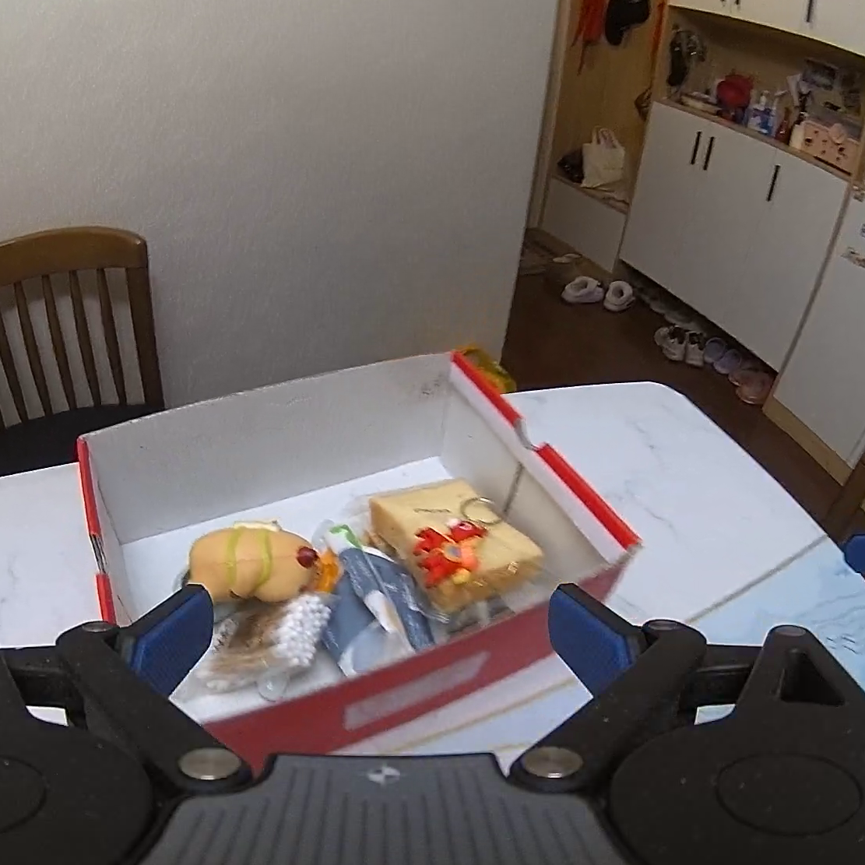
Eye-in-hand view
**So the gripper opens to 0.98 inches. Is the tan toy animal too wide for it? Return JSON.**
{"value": true}

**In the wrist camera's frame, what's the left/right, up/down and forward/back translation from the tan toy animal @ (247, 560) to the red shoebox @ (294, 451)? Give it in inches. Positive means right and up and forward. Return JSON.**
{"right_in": 0.5, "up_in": 2.5, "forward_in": 4.3}

